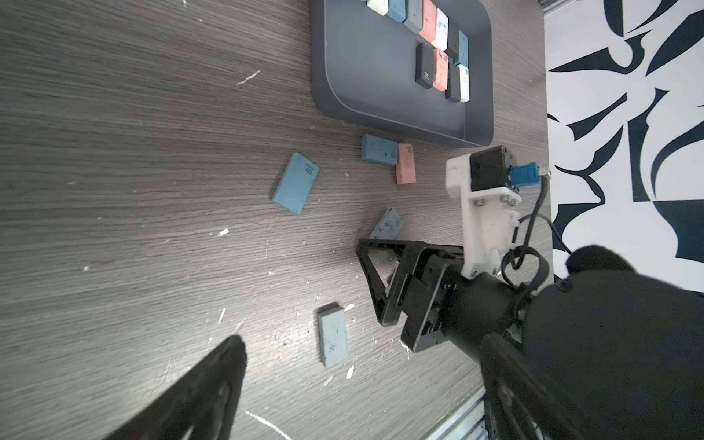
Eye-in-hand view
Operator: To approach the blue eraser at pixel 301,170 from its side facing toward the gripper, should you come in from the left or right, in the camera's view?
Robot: right
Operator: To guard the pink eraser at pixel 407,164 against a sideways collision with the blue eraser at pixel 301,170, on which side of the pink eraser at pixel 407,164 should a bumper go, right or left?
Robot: left
